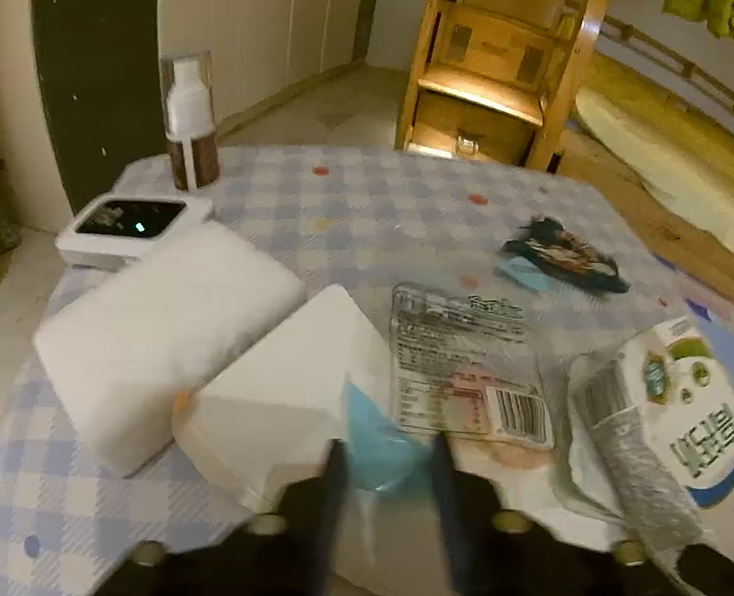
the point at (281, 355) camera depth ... 5.3in
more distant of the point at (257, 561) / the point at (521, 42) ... The point at (521, 42)
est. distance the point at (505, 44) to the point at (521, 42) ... 2.4in
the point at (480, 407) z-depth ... 5.7in
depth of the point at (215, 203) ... 9.3in
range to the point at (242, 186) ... 10.0in
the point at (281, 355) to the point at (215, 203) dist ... 5.8in
